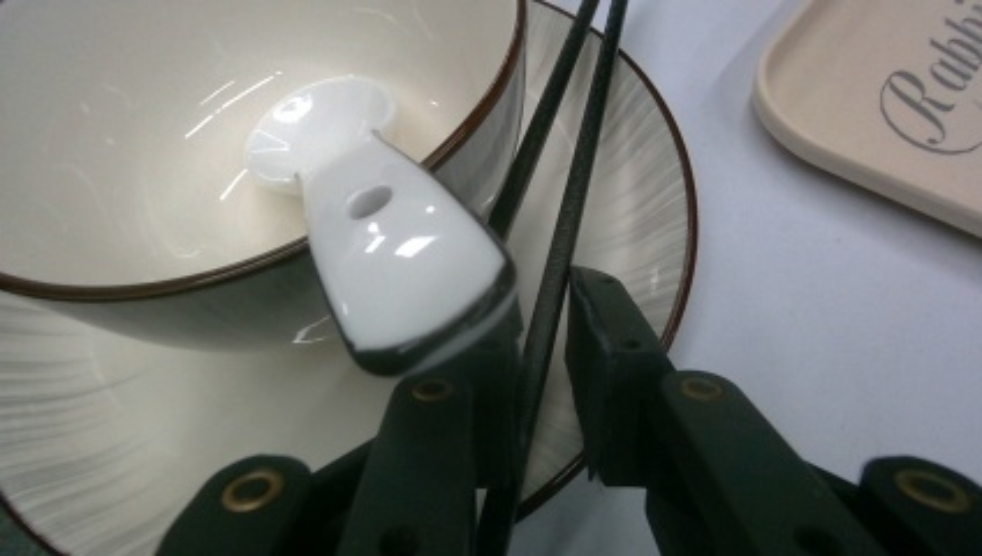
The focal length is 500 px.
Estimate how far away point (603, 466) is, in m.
0.076
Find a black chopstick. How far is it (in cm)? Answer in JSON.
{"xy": [499, 510], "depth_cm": 7.3}
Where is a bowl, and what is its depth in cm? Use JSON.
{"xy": [154, 249], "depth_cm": 12.3}
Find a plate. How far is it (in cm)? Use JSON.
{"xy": [130, 415], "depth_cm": 12.7}
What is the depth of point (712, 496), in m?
0.051
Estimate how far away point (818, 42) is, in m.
0.178
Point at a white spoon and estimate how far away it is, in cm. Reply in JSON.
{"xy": [413, 262], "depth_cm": 5.1}
